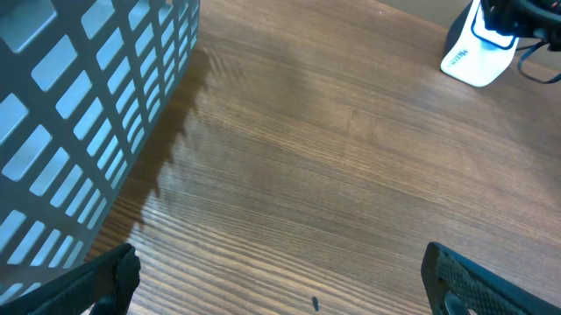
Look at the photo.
Question: camera image wise should i go up or down to be aiming at the grey basket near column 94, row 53
A) up
B) down
Answer: A

Question: Am I to the right of the grey basket, meaning I should slide left?
A) Yes
B) No
Answer: A

Question: Would the gripper still be short of the grey basket after advancing 5.9 cm in the direction it points?
A) No
B) Yes
Answer: B

